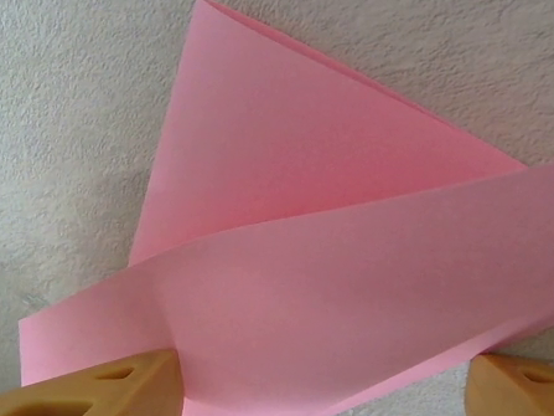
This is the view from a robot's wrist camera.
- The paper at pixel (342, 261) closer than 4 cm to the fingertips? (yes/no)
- yes
